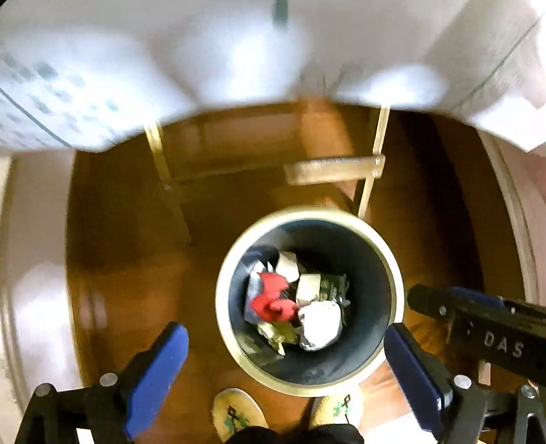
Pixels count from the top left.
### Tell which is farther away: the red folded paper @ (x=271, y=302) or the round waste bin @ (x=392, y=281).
the red folded paper

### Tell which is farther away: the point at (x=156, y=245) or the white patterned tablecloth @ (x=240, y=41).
the point at (x=156, y=245)

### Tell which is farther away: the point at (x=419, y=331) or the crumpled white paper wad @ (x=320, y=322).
the point at (x=419, y=331)

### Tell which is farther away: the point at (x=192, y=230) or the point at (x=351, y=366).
the point at (x=192, y=230)

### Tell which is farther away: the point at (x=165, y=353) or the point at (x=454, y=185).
the point at (x=454, y=185)

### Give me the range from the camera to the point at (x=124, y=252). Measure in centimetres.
52.5 centimetres

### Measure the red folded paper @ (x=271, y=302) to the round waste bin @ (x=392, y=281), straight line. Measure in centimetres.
19.2 centimetres

